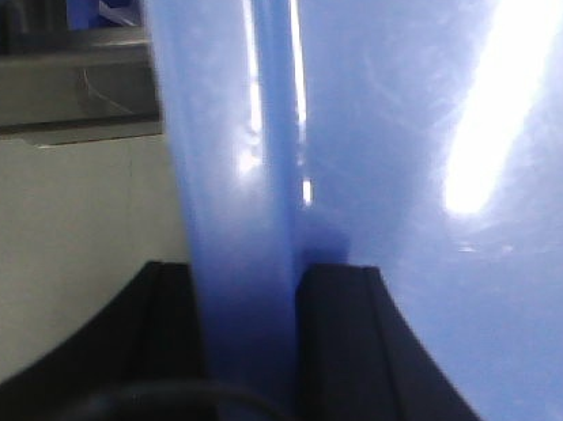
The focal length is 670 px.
Query: If I'm looking through this camera, how far away is the spot at x=10, y=292?
1) 61.7 cm
2) 94.4 cm
Result: 2
Query: What distance is there between the spot at x=197, y=405 and the spot at x=98, y=212?
1) 91.5 cm
2) 43.0 cm
3) 194.8 cm
Result: 1
Query: the depth at the spot at x=562, y=230?
1) 13.9 cm
2) 23.5 cm
Result: 1
Query: Say how much deeper the spot at x=411, y=307 sits than the spot at x=186, y=304.
1) 12.7 cm
2) 7.3 cm
3) 4.2 cm
4) 22.3 cm
Result: 3
Query: What's the depth of the spot at x=98, y=212 in this frame?
1) 55.2 cm
2) 96.3 cm
Result: 2
